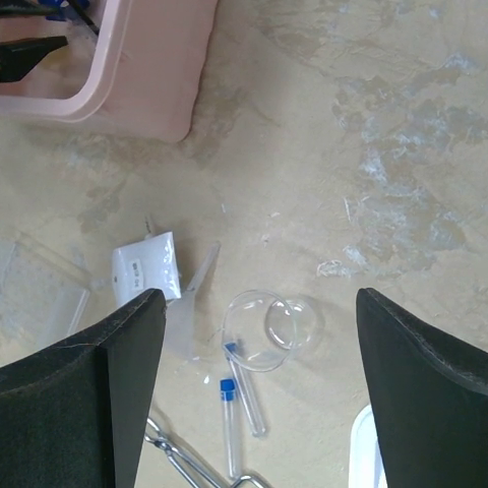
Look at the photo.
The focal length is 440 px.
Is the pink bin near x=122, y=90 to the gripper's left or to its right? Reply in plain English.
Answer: For alignment with the pink bin near x=122, y=90, the direction of travel is left.
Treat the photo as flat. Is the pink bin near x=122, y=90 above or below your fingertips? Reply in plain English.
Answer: The pink bin near x=122, y=90 appears above the fingertips in the photo.
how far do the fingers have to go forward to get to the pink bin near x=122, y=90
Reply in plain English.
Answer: Along the tool axis, the pink bin near x=122, y=90 sits beyond the tool tip by 20.2 cm.
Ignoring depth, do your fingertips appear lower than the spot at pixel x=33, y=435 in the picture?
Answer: No.
